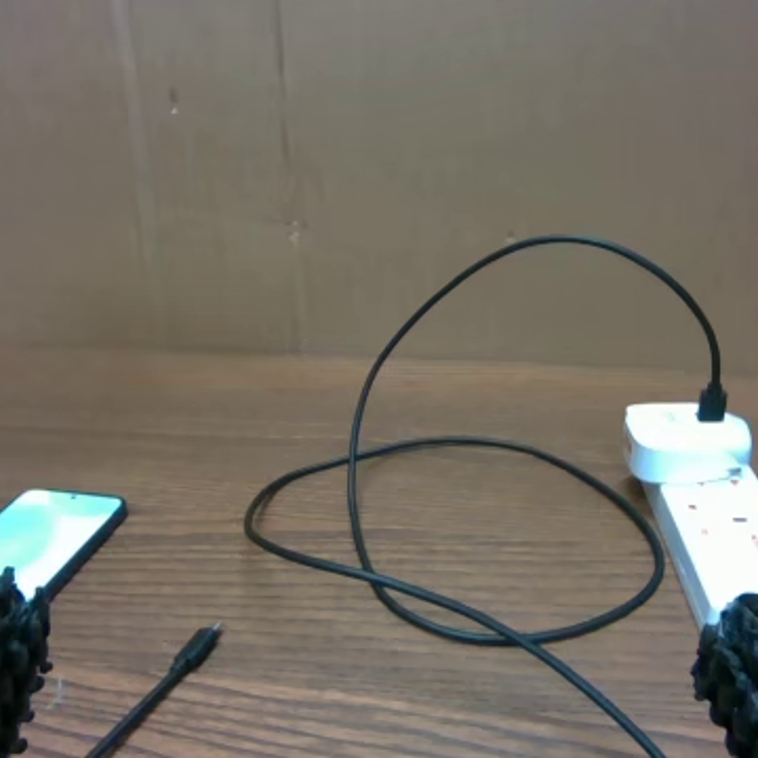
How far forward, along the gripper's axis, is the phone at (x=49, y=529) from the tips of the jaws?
10.0 in.
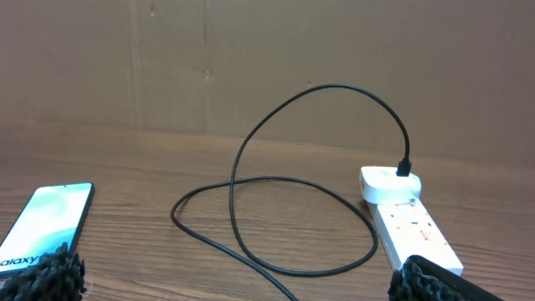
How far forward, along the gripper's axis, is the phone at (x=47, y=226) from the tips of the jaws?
8.8 in.
